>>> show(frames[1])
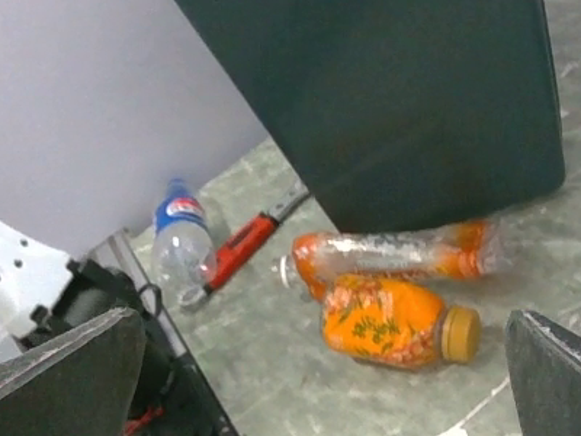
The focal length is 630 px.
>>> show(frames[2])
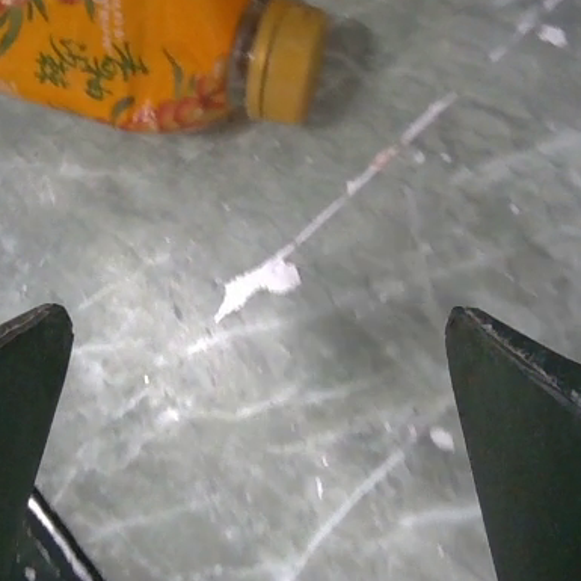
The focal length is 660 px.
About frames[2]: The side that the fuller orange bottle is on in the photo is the left.
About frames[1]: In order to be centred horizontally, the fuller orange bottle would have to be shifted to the left.
